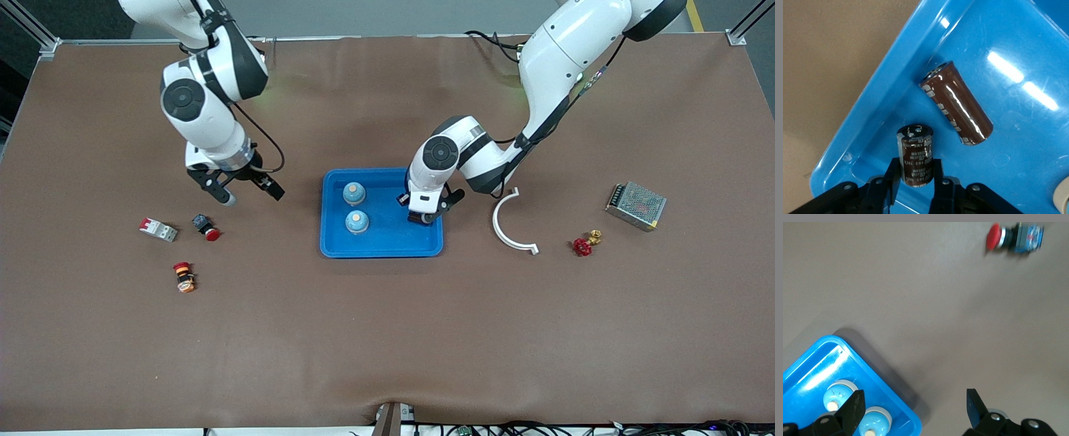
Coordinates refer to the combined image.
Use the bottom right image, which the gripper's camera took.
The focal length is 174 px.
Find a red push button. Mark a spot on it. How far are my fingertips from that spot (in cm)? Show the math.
Where the fingertips would meet: pixel (915, 392), depth ≈ 16.4 cm
Red push button: pixel (1015, 236), depth ≈ 27.1 cm
Ahead = object depth - fingertip depth = 27.1 - 16.4 = 10.7 cm
Right of the fingertips ≈ 15.1 cm
Down from the fingertips ≈ -20.7 cm
Straight-line distance = sqrt(ahead^2 + right^2 + down^2) = sqrt(10.7^2 + 15.1^2 + (-20.7)^2) = 27.8 cm
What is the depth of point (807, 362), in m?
0.318
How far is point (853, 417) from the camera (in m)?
0.126
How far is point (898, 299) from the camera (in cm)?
32.0
